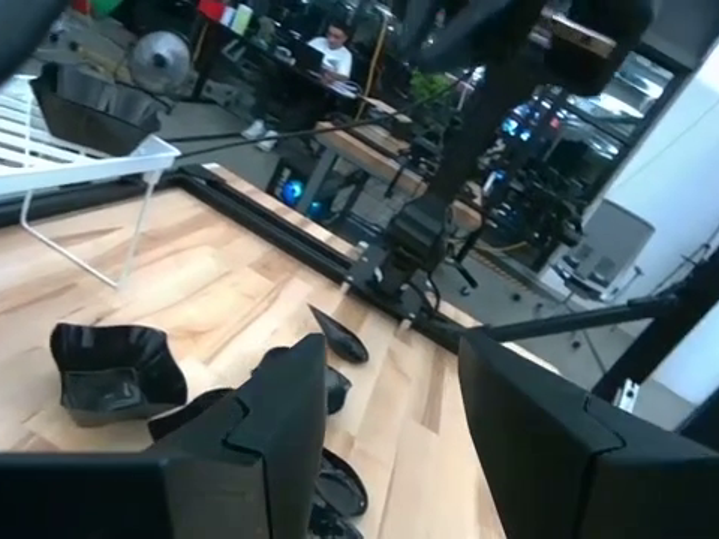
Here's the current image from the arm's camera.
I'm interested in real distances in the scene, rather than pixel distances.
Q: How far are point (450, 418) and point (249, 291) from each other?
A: 29.3 centimeters.
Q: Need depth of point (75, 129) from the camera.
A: 35.7 centimeters.
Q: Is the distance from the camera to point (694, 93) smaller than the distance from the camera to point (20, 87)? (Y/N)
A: N.
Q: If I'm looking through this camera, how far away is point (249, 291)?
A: 61.0 centimeters.
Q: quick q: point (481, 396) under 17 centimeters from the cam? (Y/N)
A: Y.
